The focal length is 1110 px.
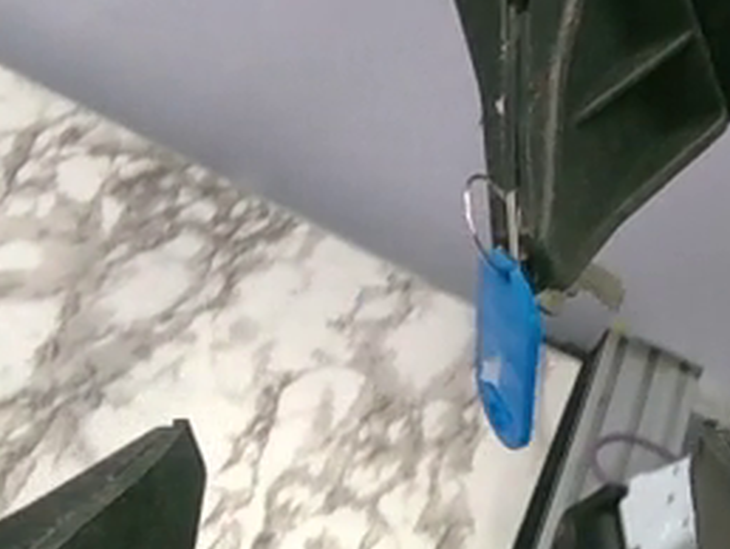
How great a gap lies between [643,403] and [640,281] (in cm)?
10.4

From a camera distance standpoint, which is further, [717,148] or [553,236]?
[717,148]

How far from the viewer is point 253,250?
92.9cm

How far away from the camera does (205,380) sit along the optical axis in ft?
2.725

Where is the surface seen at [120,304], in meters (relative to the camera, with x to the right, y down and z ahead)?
(-0.181, 0.023, 0.857)

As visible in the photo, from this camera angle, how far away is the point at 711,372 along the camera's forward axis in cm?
97.1

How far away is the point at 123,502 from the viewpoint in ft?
0.394

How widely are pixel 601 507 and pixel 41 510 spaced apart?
595mm

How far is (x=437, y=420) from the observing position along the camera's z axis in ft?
2.826

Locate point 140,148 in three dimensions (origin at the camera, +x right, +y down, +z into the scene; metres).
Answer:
(-0.189, -0.106, 0.974)

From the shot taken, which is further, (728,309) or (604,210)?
(728,309)

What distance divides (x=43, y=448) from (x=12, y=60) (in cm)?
42.3

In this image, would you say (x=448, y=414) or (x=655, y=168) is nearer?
(x=655, y=168)

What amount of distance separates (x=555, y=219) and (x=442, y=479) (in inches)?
24.88

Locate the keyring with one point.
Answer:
(505,349)

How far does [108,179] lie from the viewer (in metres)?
0.940

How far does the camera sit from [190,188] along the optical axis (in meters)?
0.958

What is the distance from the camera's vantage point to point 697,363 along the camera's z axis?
38.19 inches
